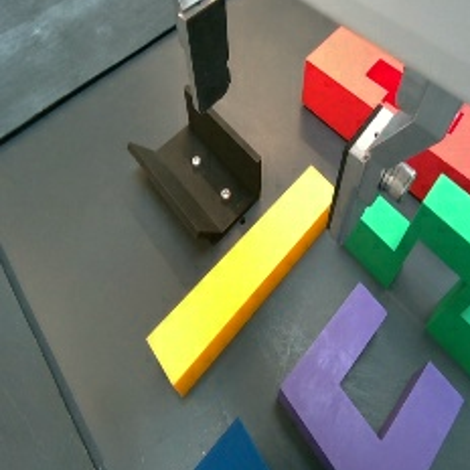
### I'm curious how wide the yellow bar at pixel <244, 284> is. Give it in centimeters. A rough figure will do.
That'd be about 5 cm.

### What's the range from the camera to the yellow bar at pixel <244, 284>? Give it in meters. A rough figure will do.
It's roughly 0.27 m from the lens.

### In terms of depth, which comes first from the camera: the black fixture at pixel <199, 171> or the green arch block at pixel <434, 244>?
Going with the green arch block.

